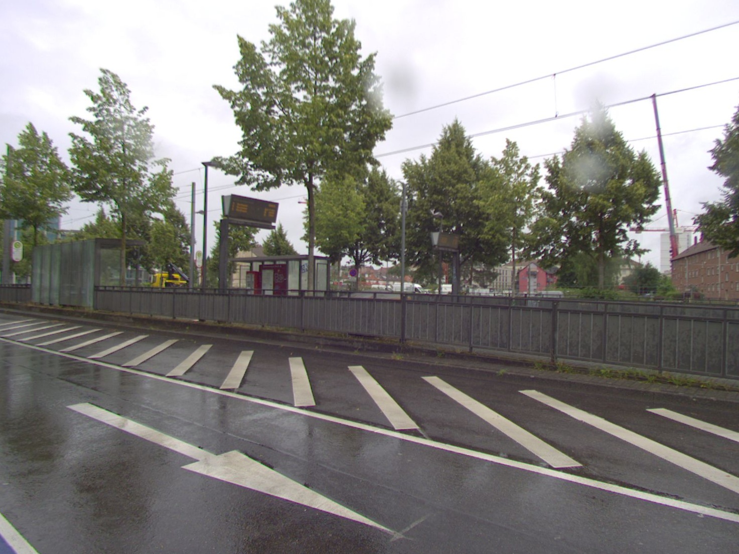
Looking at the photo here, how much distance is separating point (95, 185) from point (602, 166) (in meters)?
25.0

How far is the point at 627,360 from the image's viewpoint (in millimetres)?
6902

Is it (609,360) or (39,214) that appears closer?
(609,360)

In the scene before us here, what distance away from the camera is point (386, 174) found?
140ft

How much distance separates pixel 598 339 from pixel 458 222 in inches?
1024

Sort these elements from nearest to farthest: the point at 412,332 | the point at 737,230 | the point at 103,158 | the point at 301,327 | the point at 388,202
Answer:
the point at 412,332 → the point at 301,327 → the point at 103,158 → the point at 737,230 → the point at 388,202

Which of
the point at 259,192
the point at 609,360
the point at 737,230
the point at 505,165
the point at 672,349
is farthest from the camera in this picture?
the point at 737,230

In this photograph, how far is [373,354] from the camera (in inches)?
368

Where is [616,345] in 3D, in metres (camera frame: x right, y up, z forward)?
(3.47, -0.94, 7.03)

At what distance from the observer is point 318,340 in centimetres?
1063

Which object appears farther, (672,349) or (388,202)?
(388,202)

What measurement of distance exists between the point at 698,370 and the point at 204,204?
40.1ft

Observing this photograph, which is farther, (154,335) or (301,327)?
(154,335)

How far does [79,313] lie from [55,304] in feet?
9.88

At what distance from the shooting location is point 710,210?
2611 centimetres

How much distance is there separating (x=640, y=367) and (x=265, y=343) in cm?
744

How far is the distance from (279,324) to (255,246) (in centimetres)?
2234

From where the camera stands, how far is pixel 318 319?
1087 cm

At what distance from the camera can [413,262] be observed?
125 feet

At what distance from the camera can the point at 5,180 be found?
23140 mm

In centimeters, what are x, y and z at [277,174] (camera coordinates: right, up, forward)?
(-233, 253, 1263)

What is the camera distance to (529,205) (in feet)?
63.5

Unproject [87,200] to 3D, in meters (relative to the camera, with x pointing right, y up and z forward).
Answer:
(-9.74, 2.56, 17.25)
